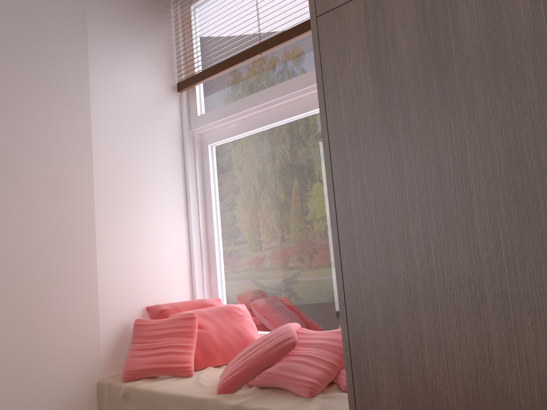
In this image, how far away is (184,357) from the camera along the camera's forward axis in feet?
7.23

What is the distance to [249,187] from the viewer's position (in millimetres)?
2698

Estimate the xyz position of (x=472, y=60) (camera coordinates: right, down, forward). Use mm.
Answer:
(510, -370, 1213)

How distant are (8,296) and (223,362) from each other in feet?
3.37

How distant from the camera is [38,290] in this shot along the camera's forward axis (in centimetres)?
220

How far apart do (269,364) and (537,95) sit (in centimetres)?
130

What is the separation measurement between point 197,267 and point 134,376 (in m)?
0.79

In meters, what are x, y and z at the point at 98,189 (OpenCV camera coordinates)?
(-0.90, -0.08, 2.43)

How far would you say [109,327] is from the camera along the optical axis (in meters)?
2.37

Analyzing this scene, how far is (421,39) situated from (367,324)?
0.82 meters

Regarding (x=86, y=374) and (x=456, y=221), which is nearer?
(x=456, y=221)

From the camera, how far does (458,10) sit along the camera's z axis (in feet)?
4.07

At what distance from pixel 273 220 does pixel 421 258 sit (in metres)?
1.35

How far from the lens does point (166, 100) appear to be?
2.86m

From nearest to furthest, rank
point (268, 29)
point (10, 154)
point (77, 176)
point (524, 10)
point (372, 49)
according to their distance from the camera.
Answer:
point (524, 10) → point (372, 49) → point (10, 154) → point (77, 176) → point (268, 29)

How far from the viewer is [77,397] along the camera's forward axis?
223cm

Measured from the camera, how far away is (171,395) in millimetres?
1928

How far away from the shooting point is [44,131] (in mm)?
2313

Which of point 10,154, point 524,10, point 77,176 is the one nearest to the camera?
point 524,10

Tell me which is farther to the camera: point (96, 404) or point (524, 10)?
point (96, 404)

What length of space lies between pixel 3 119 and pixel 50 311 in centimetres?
92

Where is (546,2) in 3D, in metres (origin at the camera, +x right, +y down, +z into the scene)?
(0.64, -0.47, 1.11)
